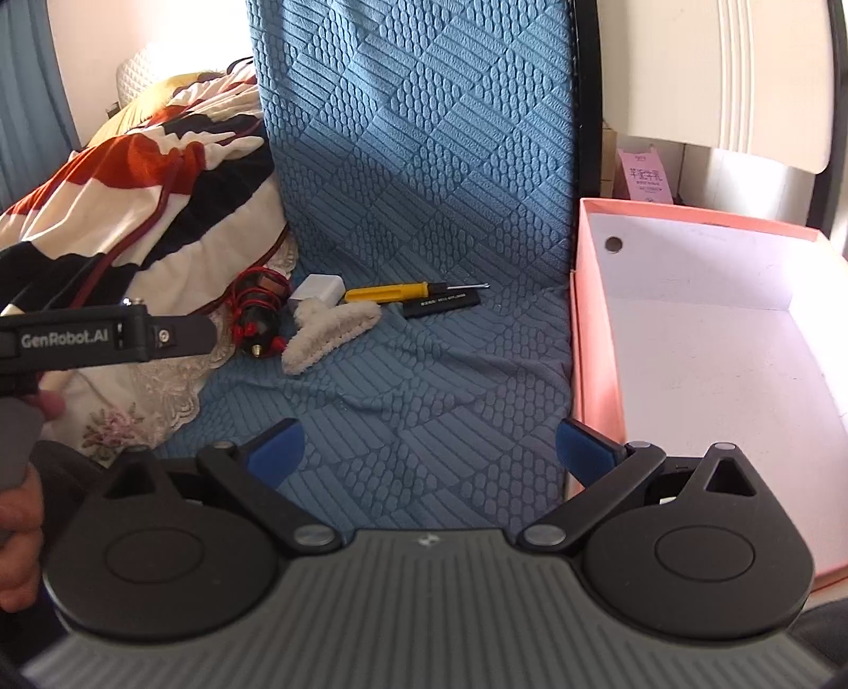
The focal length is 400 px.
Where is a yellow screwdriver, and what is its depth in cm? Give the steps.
Location: (387, 293)
Endpoints: (345, 297), (488, 284)
Apparent size = √((488 - 345)² + (297 - 284)²) = 144 px
Real size ≈ 16.4 cm
Depth = focal length × real size / apparent size = 400 × 16.4 / 144 = 45.6 cm
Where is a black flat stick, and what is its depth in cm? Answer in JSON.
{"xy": [443, 305], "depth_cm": 42.7}
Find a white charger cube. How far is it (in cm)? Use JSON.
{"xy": [317, 290], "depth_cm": 44.7}
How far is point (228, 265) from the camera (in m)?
0.410
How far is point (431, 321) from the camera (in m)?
0.420
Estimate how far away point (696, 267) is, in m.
0.350
